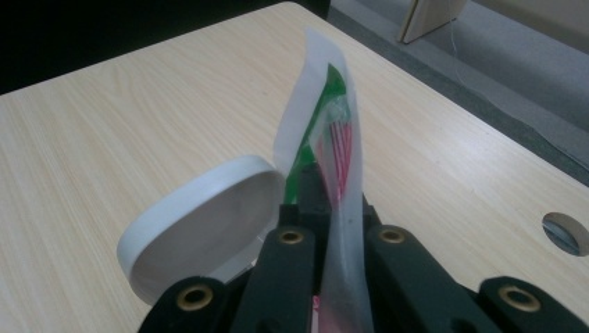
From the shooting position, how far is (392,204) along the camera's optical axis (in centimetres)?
32.1

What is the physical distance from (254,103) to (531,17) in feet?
4.763

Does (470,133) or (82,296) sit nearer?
(82,296)

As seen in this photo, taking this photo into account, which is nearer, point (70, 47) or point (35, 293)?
point (35, 293)

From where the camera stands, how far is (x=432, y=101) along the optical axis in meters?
0.428

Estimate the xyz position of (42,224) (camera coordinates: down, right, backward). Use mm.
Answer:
(54, -236, -281)

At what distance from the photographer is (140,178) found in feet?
1.039

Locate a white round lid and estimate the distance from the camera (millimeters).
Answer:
(200, 228), 120 millimeters

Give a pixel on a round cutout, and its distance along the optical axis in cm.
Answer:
(564,232), 32.0 cm

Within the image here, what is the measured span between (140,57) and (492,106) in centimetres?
157.1

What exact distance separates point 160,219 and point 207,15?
0.601 m

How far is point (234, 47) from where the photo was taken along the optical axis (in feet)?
1.530

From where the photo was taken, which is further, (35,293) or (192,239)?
(35,293)

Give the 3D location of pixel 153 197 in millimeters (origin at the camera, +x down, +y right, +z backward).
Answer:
(32, -142, -305)

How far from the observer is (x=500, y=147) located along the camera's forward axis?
384 millimetres

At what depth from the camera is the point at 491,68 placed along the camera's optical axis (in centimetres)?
163.9

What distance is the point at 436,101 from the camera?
0.429 meters

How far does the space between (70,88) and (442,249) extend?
1.576ft

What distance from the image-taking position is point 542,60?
1.731 metres
